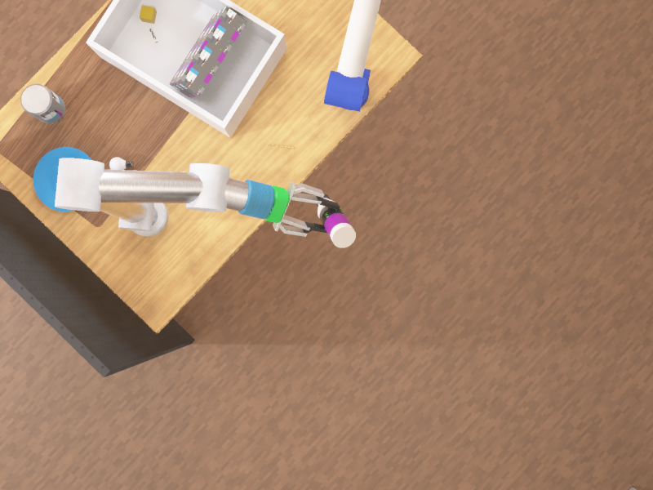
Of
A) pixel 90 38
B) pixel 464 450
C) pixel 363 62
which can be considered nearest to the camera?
pixel 363 62

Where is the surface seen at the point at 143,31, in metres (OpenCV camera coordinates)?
(-0.451, -0.525, 2.065)

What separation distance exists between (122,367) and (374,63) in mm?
942

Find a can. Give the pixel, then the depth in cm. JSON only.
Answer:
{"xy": [42, 104], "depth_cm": 194.7}

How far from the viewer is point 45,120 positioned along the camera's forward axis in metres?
2.010

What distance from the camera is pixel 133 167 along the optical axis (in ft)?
6.673

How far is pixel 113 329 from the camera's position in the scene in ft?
6.958

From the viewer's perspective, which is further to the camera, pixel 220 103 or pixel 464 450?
pixel 464 450

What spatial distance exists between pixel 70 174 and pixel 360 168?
1681 millimetres

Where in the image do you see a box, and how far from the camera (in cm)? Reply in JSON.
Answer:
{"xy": [208, 52], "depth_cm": 189.8}

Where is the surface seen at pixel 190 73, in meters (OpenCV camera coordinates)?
(-0.306, -0.386, 1.892)

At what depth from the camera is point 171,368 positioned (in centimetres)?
293.7

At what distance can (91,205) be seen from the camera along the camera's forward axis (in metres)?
1.403

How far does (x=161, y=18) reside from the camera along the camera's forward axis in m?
2.067

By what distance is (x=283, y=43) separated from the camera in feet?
6.550

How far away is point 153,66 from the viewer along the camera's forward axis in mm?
2060

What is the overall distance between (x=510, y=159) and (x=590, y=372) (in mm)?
797

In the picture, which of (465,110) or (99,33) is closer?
(99,33)

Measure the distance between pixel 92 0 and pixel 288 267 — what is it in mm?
1189
